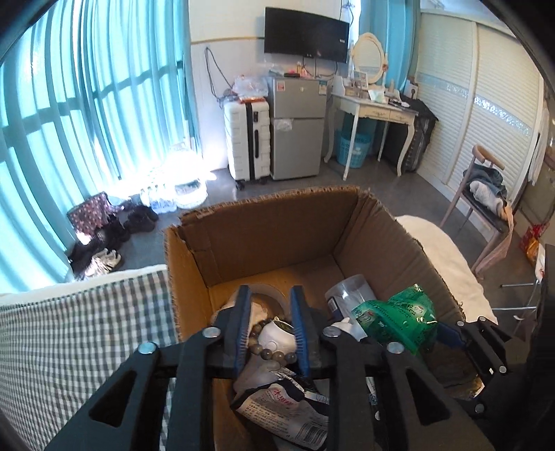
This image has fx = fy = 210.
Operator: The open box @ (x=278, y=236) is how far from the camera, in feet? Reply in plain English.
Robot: About 0.8 ft.
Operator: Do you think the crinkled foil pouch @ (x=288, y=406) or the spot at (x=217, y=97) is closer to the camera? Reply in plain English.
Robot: The nearer one is the crinkled foil pouch @ (x=288, y=406).
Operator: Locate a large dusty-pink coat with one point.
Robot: I can't tell, because I don't see any large dusty-pink coat.
